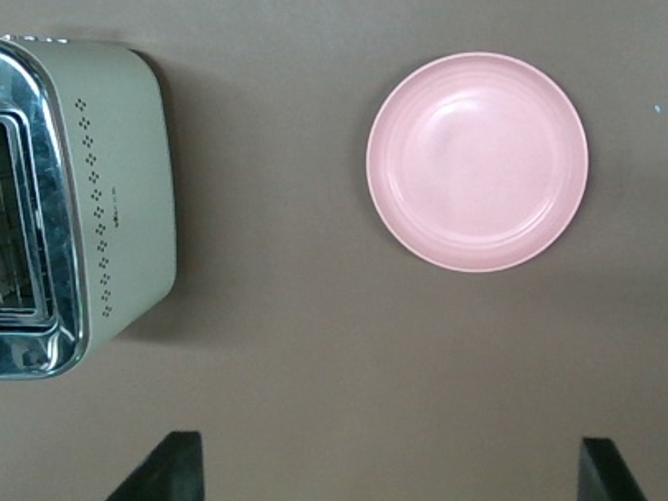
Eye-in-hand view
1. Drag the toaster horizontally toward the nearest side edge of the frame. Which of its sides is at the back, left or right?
right
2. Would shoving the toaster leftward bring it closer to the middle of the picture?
no
